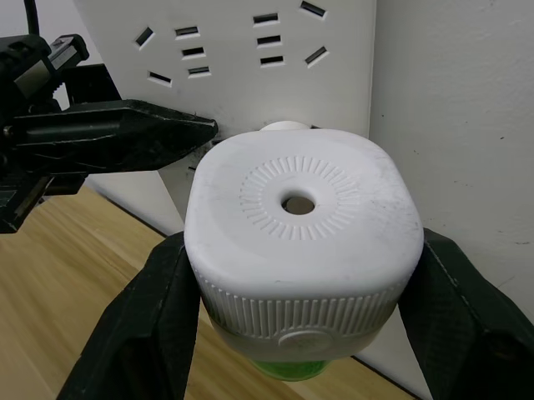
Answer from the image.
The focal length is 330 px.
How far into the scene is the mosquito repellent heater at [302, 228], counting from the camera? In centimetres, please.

7.3 cm

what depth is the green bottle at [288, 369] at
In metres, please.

0.092 m

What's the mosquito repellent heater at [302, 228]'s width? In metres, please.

0.054 m

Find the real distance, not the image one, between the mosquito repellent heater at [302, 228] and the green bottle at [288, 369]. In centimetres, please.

4.6 cm

